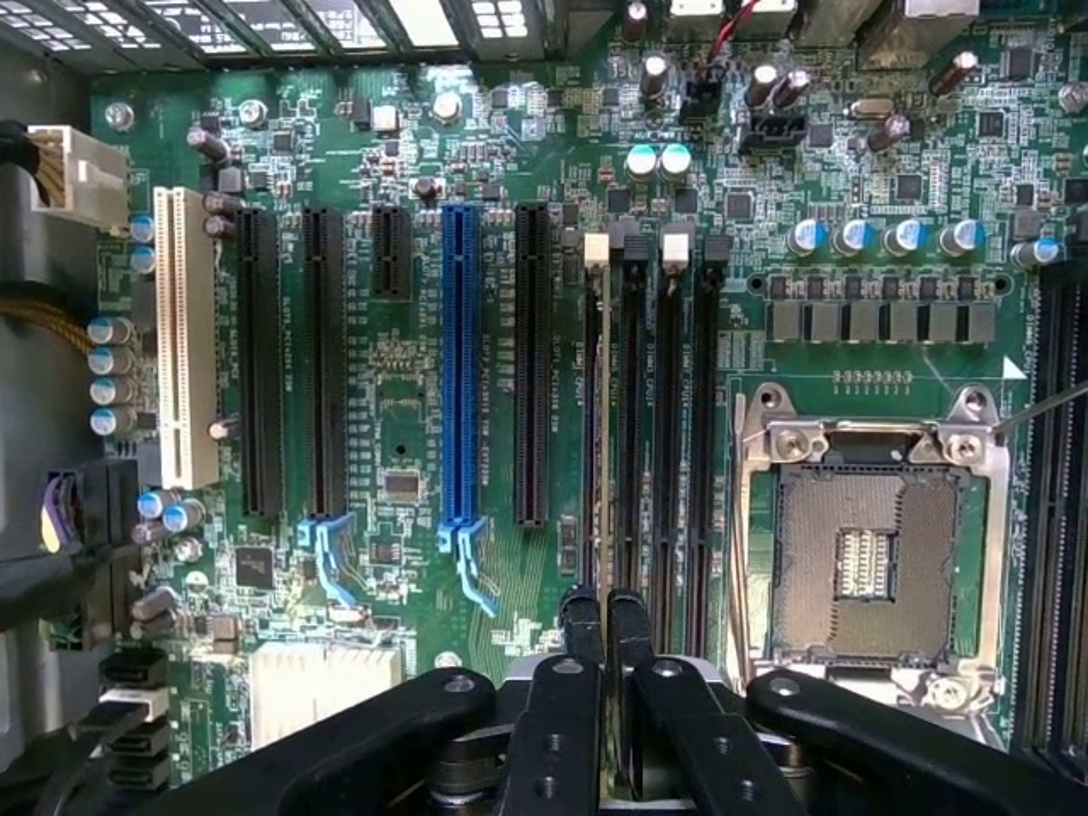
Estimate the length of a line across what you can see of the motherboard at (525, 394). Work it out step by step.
Real size ≈ 27.2 cm
Edges: (95, 413), (1036, 372)
Size in the image = √((1036 − 95)² + (413 − 372)²) = 942 px
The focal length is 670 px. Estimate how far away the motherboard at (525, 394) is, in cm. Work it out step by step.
Distance from the camera = focal length × real size / size in the image = 670 × 27.2 / 942 = 19.3 cm
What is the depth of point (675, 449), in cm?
19.1
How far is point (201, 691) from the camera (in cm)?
21.2
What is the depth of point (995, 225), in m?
0.182
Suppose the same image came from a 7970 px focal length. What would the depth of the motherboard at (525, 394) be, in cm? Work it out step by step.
Distance from the camera = focal length × real size / size in the image = 7970 × 27.2 / 942 = 230.1 cm
